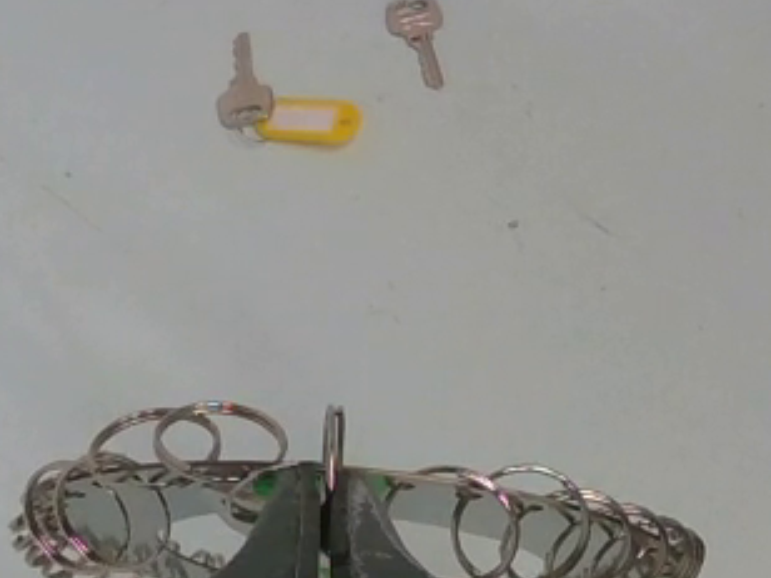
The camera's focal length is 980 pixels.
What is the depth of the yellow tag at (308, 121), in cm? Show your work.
Real span ~ 4.3 cm
Opposite edges: (264, 121), (359, 121)
Apparent span = 359 - 264 = 95 px
Depth = focal length * real span / apparent span = 980 * 4.3 / 95 = 44.4 cm
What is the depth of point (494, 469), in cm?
37.1
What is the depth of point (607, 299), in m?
0.40
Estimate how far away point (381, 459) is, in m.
0.38
